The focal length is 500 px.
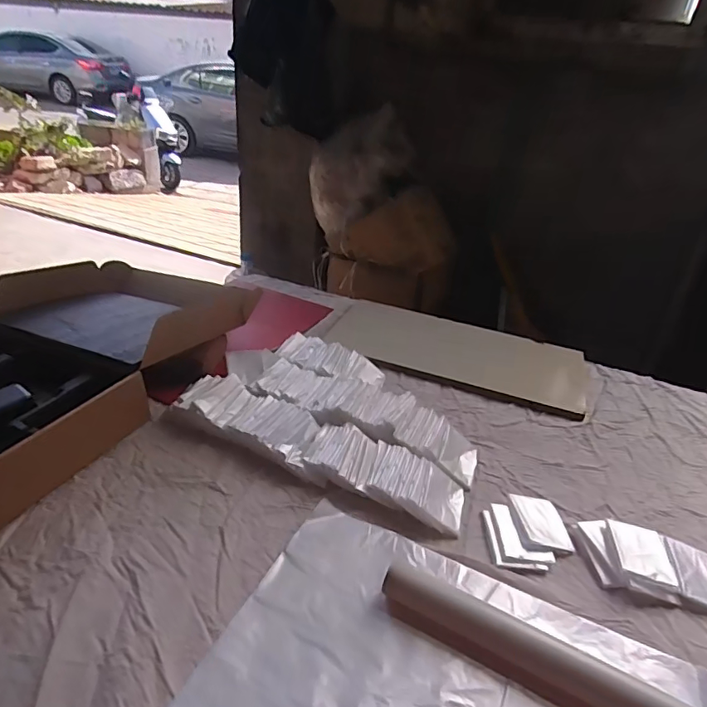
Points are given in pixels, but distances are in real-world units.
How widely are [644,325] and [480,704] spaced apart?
72.58 inches

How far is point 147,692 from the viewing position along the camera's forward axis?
0.453 metres

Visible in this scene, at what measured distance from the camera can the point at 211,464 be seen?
700mm

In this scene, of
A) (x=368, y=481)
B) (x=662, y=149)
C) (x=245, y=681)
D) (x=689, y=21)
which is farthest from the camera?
(x=662, y=149)

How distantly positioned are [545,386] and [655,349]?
3.999 ft

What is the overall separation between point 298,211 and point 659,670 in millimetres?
1839

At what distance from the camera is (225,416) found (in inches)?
29.39

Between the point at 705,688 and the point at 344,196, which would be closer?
the point at 705,688

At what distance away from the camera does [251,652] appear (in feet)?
1.597

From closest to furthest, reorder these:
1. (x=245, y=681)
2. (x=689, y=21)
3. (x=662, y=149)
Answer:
(x=245, y=681), (x=689, y=21), (x=662, y=149)

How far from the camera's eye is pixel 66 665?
18.51 inches

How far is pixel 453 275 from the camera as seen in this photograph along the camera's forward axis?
72.08 inches

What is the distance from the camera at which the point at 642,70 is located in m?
1.712

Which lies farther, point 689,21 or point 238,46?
point 238,46

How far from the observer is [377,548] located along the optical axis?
0.594m

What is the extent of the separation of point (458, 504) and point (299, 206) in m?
1.597

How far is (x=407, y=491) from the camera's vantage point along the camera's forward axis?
0.641m

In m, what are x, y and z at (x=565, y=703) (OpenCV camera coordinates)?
(0.200, 0.329, 0.474)

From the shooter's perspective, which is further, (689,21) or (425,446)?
(689,21)

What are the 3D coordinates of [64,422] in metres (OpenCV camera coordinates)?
(-0.364, 0.087, 0.632)

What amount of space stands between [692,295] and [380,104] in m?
1.318

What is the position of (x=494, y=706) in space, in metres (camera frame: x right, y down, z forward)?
(0.130, 0.325, 0.462)

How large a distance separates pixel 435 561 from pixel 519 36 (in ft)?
6.148
